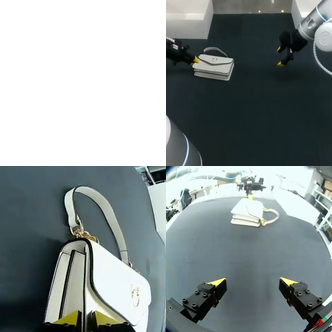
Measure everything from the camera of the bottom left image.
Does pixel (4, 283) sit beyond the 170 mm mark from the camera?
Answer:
No
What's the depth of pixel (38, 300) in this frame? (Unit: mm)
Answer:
About 130 mm.
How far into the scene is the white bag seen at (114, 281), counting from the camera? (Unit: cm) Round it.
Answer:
About 14 cm.
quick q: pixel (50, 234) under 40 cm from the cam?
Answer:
Yes
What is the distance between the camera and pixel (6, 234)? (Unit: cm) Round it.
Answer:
About 12 cm from the camera.
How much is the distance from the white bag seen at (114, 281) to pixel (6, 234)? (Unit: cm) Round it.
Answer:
Estimated: 13 cm.
